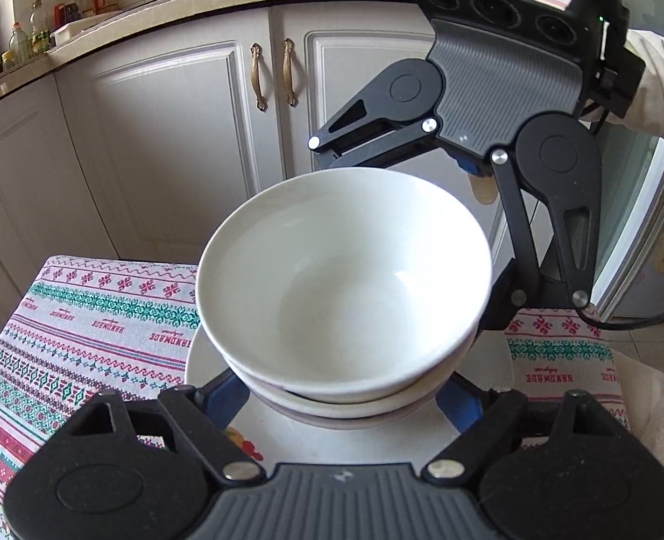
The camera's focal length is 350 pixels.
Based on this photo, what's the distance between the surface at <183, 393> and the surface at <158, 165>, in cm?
83.3 cm
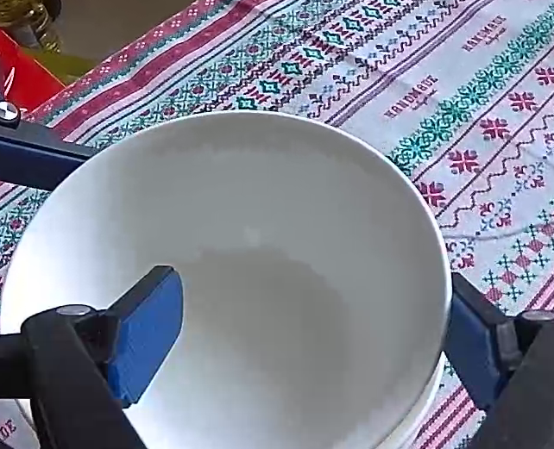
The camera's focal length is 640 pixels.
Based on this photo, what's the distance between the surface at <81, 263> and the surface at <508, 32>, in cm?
30.4 cm
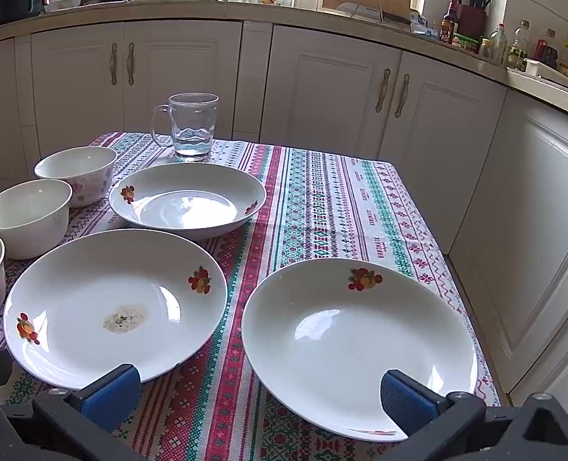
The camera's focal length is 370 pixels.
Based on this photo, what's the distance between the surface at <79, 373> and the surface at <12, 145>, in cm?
138.0 cm
